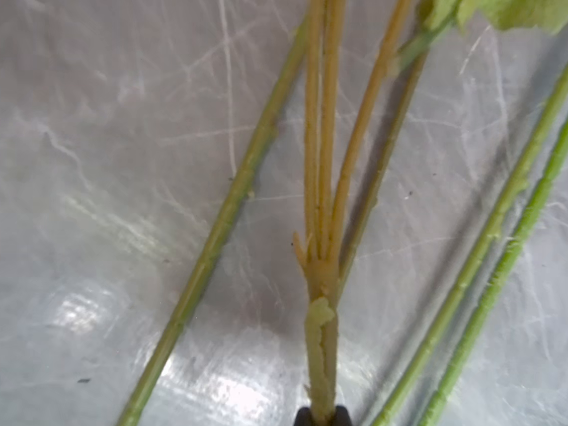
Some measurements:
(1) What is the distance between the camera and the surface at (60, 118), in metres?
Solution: About 0.103 m
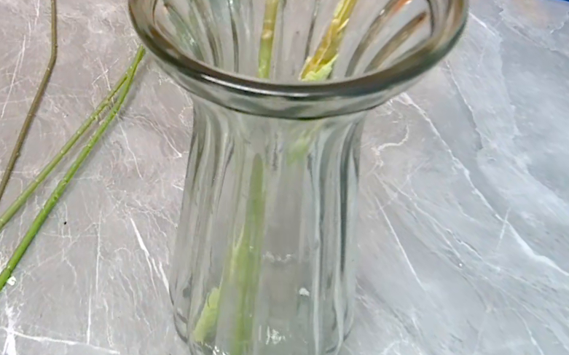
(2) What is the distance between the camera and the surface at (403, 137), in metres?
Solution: About 0.422 m
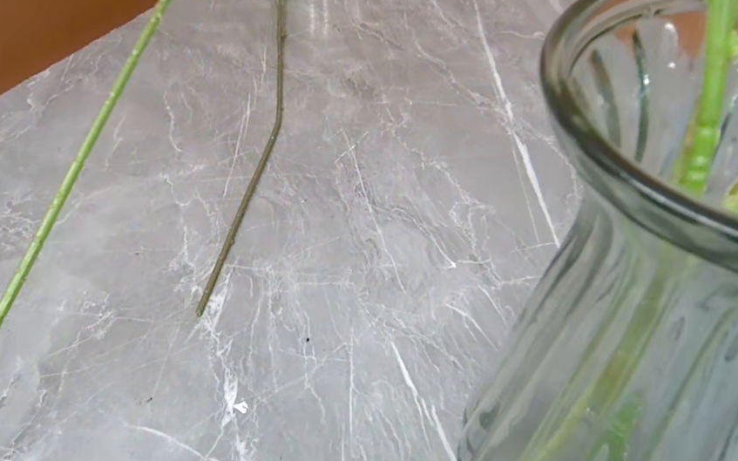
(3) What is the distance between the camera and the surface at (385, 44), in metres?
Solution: About 0.543 m
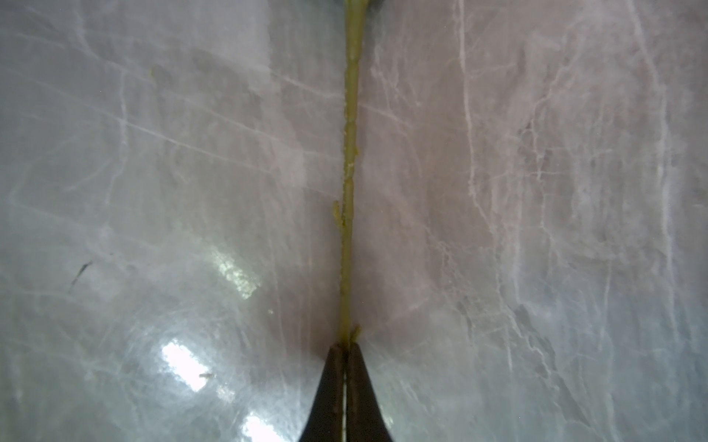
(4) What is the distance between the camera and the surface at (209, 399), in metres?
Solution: About 0.095 m
